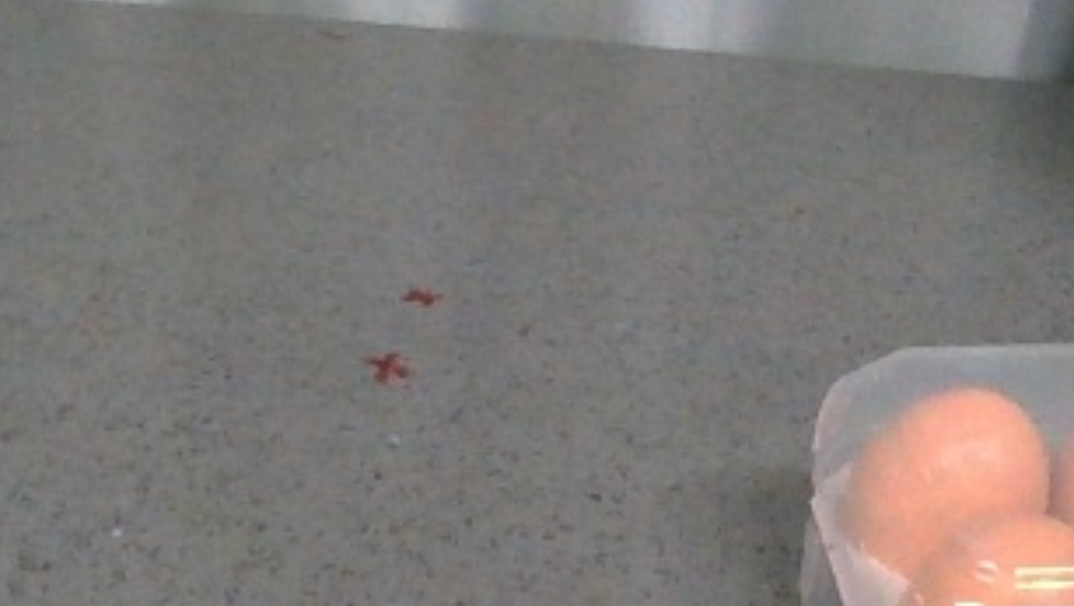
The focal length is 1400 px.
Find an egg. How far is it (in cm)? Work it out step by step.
Pixel: (963, 460)
Endpoints: (844, 522), (1036, 428)
Apparent size = sqrt((1036 - 844)^2 + (522 - 428)^2) = 214 px
Real size ≈ 4.6 cm
Distance from the camera = focal length * real size / apparent size = 1400 * 4.6 / 214 = 30.1 cm
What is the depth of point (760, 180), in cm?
55.9
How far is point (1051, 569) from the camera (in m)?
0.251
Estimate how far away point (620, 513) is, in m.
0.362
